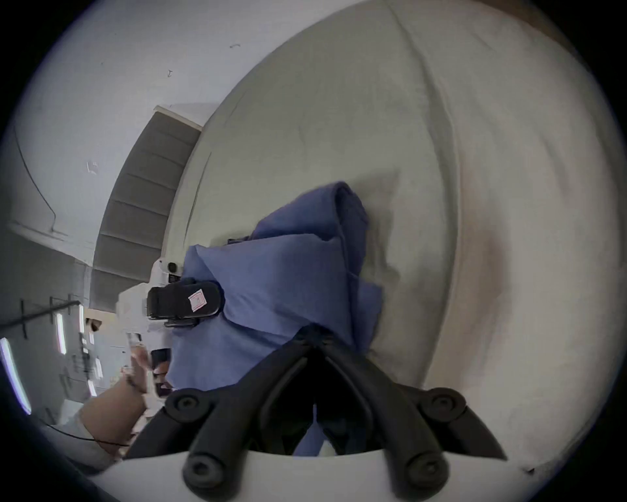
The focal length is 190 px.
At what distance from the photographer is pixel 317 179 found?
0.467 ft

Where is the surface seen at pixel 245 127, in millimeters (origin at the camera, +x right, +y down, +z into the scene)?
(-129, -235, 286)

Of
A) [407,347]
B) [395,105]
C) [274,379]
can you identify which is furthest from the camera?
[395,105]

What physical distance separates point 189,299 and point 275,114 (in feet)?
0.882

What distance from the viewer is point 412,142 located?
9.8 centimetres

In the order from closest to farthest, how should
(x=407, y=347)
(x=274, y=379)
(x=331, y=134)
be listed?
(x=274, y=379) < (x=407, y=347) < (x=331, y=134)

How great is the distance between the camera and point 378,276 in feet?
0.328

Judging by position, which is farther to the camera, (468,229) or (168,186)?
(168,186)

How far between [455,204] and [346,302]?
0.082m

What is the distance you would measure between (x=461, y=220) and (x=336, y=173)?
0.092 m

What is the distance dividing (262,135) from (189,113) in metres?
1.139

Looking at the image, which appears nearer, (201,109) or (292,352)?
(292,352)

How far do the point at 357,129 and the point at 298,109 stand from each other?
0.113 m

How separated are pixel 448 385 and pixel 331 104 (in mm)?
244

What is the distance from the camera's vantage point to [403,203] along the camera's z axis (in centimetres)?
9.8

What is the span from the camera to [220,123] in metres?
0.475

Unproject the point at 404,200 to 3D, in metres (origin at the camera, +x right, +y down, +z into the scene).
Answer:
(0.053, -0.030, 0.098)

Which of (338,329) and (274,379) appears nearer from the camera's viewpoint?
(274,379)

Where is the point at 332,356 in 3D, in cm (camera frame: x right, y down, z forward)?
(0.8, 4.7, 7.3)

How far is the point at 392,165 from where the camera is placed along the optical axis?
0.105 meters

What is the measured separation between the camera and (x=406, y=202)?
0.097 metres

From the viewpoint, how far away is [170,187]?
746mm

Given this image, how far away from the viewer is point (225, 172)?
281 mm
